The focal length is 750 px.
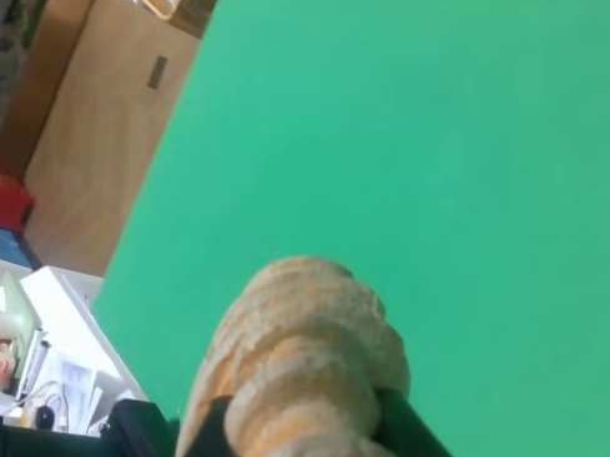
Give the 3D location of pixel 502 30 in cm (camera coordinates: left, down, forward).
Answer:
(-11.3, -11.4, 44.3)

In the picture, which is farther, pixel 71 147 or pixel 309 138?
pixel 71 147

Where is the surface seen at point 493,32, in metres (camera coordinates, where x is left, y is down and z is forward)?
(-0.110, -0.114, 0.449)

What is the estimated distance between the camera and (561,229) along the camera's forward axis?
1.187ft

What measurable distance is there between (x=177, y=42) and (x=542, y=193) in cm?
268.0

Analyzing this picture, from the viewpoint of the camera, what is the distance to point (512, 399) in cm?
34.7

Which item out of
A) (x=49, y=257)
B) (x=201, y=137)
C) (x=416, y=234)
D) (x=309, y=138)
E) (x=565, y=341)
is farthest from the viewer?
(x=49, y=257)

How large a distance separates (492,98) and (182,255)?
0.312 metres

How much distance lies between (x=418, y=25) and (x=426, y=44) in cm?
2.1

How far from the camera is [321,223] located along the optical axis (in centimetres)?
50.7

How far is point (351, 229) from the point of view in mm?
480

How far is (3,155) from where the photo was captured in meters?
3.964

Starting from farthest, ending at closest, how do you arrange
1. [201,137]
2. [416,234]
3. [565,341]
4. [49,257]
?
[49,257], [201,137], [416,234], [565,341]

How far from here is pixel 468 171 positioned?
1.383ft

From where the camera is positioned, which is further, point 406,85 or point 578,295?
point 406,85

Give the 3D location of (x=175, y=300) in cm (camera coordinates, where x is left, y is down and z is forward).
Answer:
(10.8, 6.0, 62.2)

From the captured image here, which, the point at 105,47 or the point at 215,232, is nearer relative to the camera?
the point at 215,232

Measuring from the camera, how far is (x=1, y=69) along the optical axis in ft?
12.815

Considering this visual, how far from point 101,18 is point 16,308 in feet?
7.666

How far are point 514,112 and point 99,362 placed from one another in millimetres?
1151

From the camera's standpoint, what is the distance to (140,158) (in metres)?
2.793

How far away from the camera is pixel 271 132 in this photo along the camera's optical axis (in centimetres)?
60.1

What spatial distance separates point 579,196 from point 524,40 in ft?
0.364
